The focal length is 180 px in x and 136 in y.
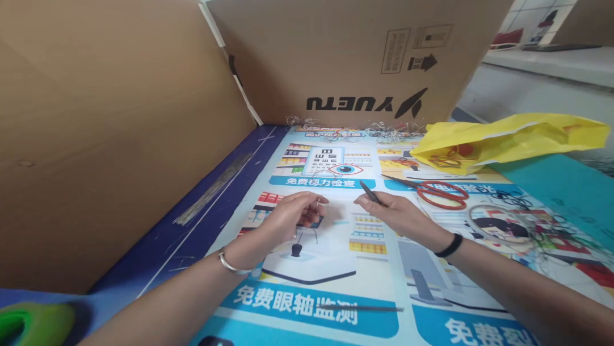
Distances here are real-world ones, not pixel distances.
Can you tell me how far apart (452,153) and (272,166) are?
0.47 meters

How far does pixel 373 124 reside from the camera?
1.748 ft

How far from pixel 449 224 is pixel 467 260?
0.374 feet

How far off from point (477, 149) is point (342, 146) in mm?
325

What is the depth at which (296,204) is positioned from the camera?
0.896 ft

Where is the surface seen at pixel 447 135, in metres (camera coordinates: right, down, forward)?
(0.329, -0.118, 0.405)

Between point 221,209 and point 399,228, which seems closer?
point 399,228

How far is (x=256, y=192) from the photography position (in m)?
0.42

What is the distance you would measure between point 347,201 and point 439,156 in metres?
0.29

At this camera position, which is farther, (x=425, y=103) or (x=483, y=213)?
(x=425, y=103)

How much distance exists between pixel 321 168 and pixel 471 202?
0.31 metres

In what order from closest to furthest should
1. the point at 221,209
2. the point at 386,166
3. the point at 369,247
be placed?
the point at 369,247 → the point at 221,209 → the point at 386,166

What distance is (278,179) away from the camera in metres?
0.45

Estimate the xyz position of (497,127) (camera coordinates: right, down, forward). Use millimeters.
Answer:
(387, -122, 347)

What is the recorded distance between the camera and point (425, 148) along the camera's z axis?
0.40 m

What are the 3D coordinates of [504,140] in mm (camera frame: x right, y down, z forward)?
(404, -89, 350)

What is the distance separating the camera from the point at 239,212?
381 millimetres

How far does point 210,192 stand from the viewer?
0.44 m

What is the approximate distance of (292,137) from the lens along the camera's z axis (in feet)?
2.05

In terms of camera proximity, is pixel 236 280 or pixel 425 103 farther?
pixel 425 103

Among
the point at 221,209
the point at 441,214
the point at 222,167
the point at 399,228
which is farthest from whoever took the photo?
the point at 222,167

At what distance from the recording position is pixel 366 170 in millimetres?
440

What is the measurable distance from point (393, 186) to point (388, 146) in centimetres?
20.3
